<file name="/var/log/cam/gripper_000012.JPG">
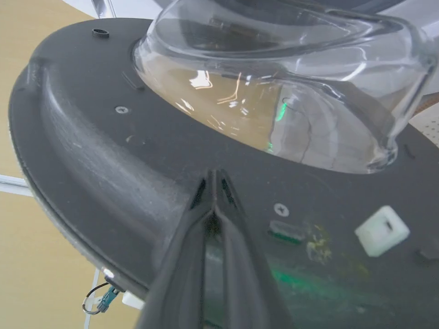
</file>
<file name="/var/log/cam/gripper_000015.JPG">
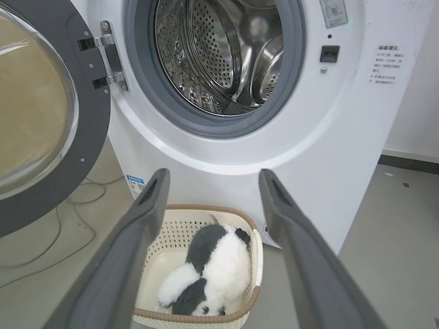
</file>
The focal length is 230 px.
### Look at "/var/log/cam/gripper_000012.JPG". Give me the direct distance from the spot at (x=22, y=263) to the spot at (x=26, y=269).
Around 0.036 m

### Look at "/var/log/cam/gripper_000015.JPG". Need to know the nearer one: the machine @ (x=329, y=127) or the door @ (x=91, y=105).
The machine

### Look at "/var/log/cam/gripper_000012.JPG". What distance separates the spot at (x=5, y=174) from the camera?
Around 0.931 m

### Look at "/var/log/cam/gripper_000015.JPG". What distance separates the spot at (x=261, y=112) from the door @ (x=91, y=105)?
Around 0.349 m

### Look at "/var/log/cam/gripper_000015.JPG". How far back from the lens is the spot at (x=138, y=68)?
Around 0.456 m

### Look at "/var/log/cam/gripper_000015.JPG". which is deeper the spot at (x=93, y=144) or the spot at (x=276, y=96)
The spot at (x=93, y=144)

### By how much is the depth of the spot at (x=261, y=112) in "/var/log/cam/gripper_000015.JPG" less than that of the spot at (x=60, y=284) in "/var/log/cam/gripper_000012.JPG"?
0.618 m

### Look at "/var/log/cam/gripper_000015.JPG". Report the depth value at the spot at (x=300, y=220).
Around 0.081 m

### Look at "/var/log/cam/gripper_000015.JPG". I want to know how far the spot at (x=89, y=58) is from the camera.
Around 0.425 m

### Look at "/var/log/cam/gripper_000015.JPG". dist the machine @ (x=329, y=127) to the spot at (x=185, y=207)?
Around 0.358 m

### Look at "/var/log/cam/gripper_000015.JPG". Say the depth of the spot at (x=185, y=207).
Around 0.546 m

